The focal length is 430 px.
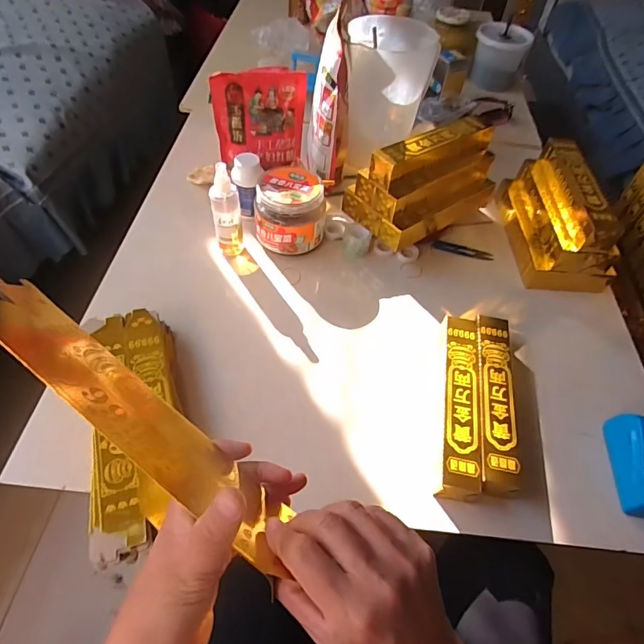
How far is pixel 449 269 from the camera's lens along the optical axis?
0.718m

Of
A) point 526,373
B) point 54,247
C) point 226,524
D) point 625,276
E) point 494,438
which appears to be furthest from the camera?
point 54,247

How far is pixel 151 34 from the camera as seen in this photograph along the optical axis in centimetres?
151.1

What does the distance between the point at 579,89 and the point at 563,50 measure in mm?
273

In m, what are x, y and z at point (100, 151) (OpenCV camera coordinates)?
(-0.654, -0.505, 1.282)

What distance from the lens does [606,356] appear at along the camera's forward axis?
62.5cm

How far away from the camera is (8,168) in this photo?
1.023 metres

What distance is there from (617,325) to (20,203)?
4.090 feet

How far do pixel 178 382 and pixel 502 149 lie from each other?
84.1 centimetres

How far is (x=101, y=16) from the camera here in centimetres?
139.4

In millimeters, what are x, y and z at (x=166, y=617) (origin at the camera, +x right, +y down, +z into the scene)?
(-86, 163, 240)

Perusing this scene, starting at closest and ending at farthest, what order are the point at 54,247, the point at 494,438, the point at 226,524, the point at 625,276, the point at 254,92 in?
the point at 226,524 < the point at 494,438 < the point at 254,92 < the point at 625,276 < the point at 54,247

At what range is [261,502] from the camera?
0.332 metres

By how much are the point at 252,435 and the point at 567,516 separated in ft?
1.257

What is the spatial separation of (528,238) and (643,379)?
0.888 feet

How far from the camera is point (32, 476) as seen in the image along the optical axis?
477 millimetres

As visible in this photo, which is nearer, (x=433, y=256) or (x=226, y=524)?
(x=226, y=524)

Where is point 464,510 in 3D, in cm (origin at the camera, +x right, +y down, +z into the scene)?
(15.7, 20.9, 47.9)

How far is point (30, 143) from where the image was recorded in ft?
3.489

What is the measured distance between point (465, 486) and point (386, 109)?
62.3 centimetres

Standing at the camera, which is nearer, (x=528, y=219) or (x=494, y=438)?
(x=494, y=438)

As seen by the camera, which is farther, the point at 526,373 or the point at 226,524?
the point at 526,373

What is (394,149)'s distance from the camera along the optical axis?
62.6cm
